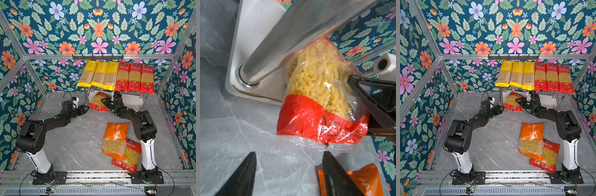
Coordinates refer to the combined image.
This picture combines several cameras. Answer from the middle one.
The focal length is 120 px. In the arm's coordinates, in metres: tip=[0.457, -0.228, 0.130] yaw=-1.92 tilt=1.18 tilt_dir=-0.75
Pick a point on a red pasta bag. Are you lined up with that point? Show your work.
Red pasta bag: pixel (321, 96)
Spot straight below the gripper: (235, 161)
Offset right in the picture ~ 0.040 m
Offset up in the picture ~ 0.062 m
Picture right, in the arm's axes = (cos(yaw), sin(yaw)) = (cos(-1.92), sin(-1.92)) = (-0.342, -0.940)
Picture up, in the arm's axes = (-sin(yaw), cos(yaw)) = (0.940, -0.342)
Move = offset right * picture right + offset up * picture up = 0.040 * (-0.342, -0.940) + 0.062 * (0.940, -0.342) = (0.045, -0.059) m
New position = tip + move = (0.457, -0.228) + (0.045, -0.059) = (0.502, -0.287) m
Length of the move = sqrt(0.045**2 + (-0.059)**2) = 0.074 m
Lined up (within 0.02 m)? 0.074 >= 0.02, so no
